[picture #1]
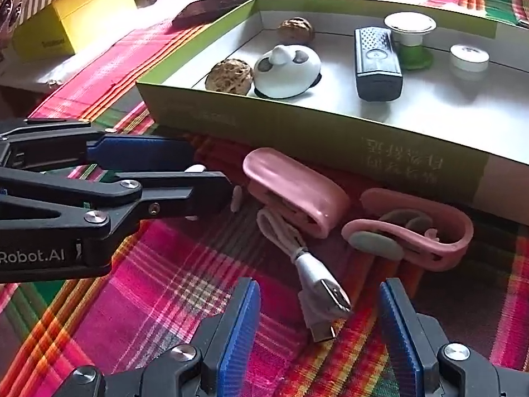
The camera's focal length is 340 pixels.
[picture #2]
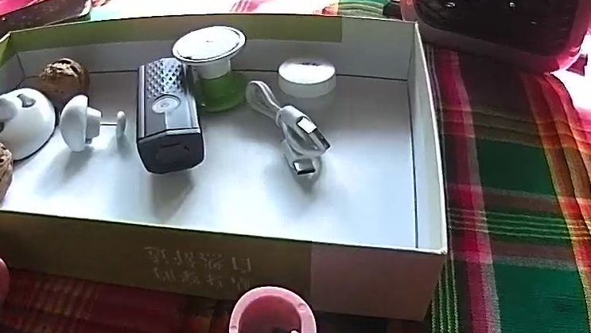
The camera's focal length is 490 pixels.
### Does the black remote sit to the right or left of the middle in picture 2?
left

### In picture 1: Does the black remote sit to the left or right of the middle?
right

